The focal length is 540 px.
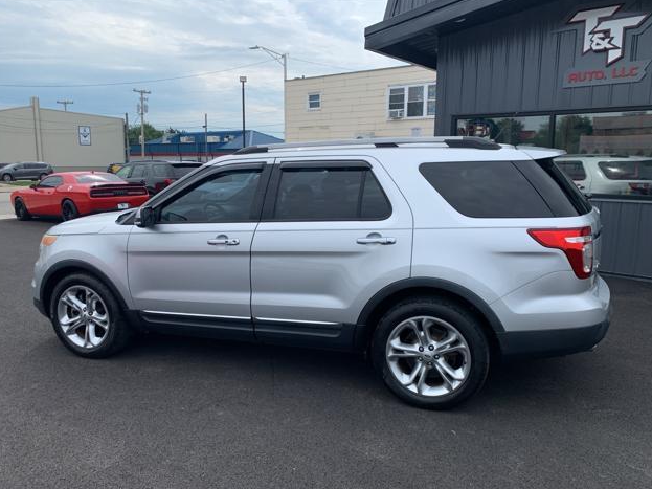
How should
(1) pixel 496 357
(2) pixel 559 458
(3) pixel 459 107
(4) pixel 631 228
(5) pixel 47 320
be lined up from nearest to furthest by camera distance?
(2) pixel 559 458
(1) pixel 496 357
(5) pixel 47 320
(4) pixel 631 228
(3) pixel 459 107

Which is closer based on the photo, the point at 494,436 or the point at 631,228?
the point at 494,436

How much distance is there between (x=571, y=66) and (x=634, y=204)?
6.97ft

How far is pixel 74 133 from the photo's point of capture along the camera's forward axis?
58.2 m

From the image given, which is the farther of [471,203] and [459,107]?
[459,107]

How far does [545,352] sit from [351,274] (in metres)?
1.36

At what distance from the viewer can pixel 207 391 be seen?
13.3 ft

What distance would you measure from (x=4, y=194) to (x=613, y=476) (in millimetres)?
31322

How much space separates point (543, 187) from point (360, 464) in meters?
2.08

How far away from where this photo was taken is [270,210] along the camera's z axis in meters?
4.07

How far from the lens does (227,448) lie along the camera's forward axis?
3.24m

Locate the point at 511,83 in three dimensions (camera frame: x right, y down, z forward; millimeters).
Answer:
(2822, -2455, 8250)

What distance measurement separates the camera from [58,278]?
473 centimetres

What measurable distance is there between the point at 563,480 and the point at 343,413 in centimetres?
140

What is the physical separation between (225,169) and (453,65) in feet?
19.3

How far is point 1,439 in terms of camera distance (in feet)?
10.9

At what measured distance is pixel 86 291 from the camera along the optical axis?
15.2ft

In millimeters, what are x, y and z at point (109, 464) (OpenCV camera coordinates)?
(-1236, 1254, 3077)

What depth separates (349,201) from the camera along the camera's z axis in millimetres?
3882

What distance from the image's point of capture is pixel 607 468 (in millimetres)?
3032

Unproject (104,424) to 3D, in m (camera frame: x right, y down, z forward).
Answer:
(-1.45, 1.18, 3.53)

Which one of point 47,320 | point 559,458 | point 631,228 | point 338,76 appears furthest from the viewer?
point 338,76
